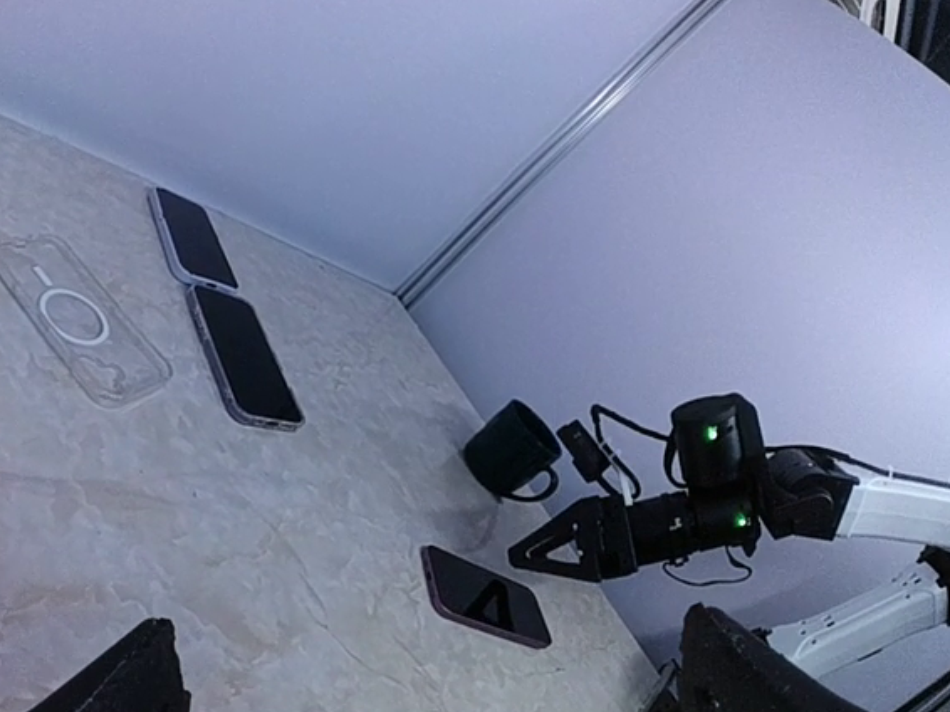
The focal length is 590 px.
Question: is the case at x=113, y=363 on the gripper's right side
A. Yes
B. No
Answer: B. No

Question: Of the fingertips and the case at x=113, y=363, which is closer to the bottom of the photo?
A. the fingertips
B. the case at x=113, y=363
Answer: A. the fingertips

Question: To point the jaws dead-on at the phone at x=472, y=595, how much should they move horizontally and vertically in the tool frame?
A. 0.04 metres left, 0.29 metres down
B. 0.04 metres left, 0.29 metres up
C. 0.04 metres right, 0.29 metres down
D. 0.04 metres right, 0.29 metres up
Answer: C. 0.04 metres right, 0.29 metres down

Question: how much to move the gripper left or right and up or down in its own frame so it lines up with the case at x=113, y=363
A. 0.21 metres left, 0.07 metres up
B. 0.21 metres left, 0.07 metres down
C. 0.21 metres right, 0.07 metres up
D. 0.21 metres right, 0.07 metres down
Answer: B. 0.21 metres left, 0.07 metres down

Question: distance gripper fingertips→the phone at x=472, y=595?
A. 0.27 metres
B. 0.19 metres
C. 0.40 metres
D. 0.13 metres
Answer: C. 0.40 metres

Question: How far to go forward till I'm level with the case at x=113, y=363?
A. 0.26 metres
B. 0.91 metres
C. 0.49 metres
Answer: A. 0.26 metres

